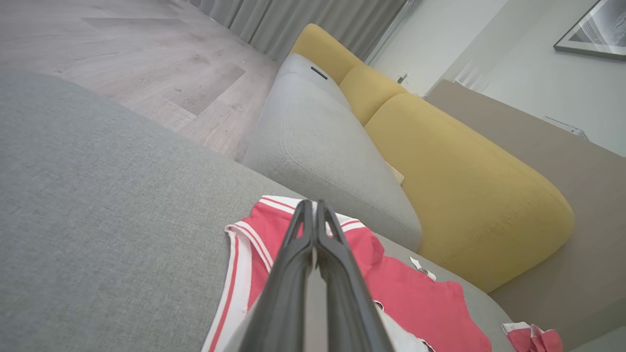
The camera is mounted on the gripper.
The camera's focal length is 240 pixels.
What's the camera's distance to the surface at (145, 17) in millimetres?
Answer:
1628 millimetres.
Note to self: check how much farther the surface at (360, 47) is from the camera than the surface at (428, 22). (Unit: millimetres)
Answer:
1066 millimetres.
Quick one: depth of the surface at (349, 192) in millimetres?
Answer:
610 millimetres.
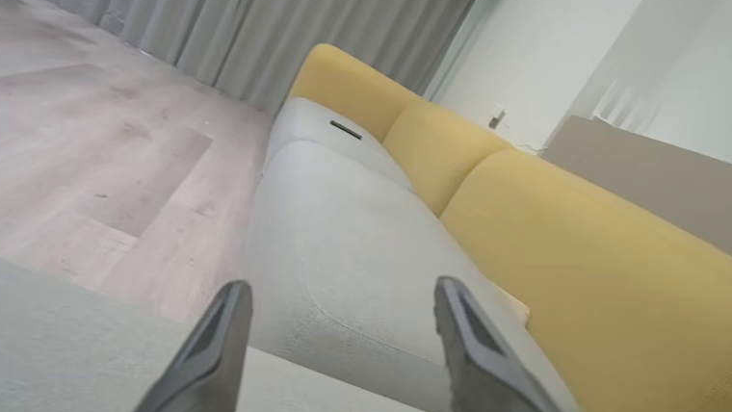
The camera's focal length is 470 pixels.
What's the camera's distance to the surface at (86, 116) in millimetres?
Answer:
1709 millimetres.
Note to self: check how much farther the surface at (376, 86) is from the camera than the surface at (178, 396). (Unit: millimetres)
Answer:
2775 millimetres.
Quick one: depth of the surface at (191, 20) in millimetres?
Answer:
3480 millimetres.
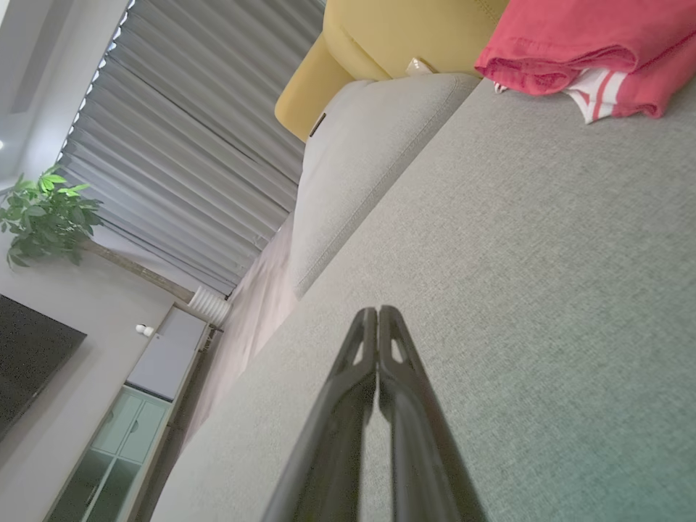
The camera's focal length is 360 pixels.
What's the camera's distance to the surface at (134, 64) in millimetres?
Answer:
3455 millimetres.
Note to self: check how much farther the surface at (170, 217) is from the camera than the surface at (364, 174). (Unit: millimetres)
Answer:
3335 millimetres.
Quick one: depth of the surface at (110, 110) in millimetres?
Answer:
3592 millimetres.
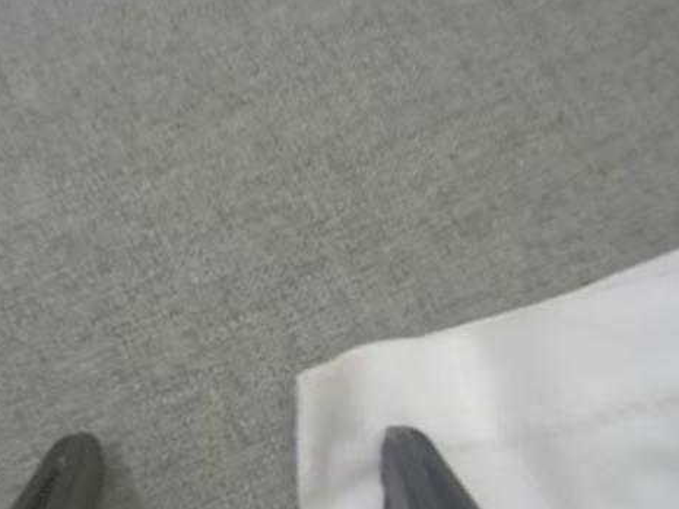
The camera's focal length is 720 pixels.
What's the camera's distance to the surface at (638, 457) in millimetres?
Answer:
99 millimetres.
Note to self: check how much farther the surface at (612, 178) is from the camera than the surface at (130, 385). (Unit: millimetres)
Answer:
23 millimetres.
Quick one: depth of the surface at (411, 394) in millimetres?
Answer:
101 millimetres.
